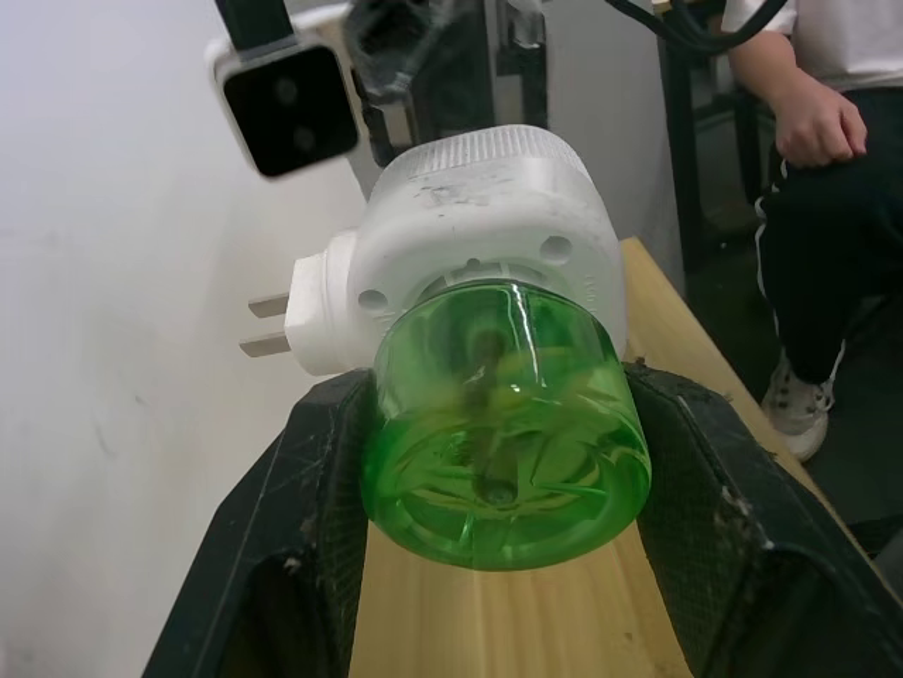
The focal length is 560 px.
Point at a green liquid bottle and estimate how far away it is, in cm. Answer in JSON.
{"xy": [505, 462], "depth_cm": 7.9}
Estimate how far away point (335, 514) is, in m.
0.065
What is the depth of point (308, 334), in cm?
11.8
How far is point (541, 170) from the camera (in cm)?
10.3
